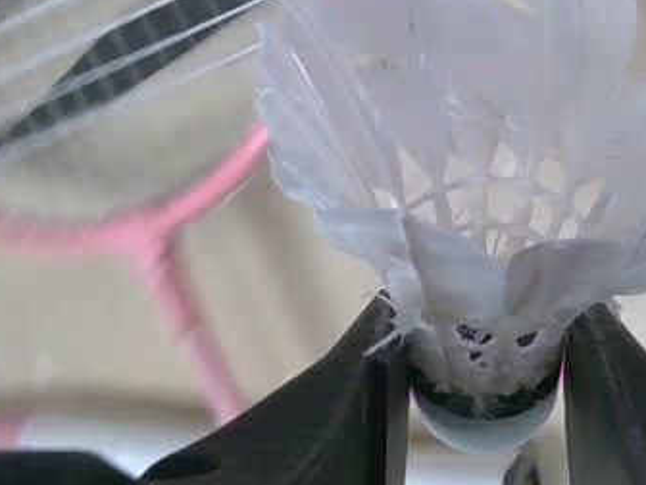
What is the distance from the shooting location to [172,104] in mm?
230

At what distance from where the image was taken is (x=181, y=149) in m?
0.233

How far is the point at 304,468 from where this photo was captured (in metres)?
0.074

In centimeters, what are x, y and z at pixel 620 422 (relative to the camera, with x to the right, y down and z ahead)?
(3.1, 1.9, 8.3)

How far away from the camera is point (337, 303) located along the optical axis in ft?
0.753

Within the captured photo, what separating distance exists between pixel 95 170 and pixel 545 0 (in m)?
0.162

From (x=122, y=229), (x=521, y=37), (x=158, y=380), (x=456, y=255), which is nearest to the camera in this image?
(x=456, y=255)

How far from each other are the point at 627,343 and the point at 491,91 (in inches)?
1.61

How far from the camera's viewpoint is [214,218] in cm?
23.7

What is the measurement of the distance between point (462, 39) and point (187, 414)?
7.10 inches

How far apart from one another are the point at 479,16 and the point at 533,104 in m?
0.015

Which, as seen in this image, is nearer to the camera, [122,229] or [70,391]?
[122,229]

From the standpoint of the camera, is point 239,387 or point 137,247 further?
point 239,387

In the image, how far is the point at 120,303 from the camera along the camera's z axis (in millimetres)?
264

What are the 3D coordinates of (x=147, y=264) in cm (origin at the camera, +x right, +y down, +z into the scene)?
(-4.0, 0.5, 21.1)

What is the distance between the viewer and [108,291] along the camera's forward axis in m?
0.264

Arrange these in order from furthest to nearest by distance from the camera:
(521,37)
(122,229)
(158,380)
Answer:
(158,380), (122,229), (521,37)

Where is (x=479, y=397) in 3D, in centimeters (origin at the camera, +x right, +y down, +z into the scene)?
(2.2, 2.1, 11.5)

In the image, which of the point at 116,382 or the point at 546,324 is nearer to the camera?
the point at 546,324

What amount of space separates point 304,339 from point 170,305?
0.138ft

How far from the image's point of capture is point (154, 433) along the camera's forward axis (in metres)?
0.263

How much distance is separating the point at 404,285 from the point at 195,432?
0.173 meters

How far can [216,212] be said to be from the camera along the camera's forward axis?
0.777 feet
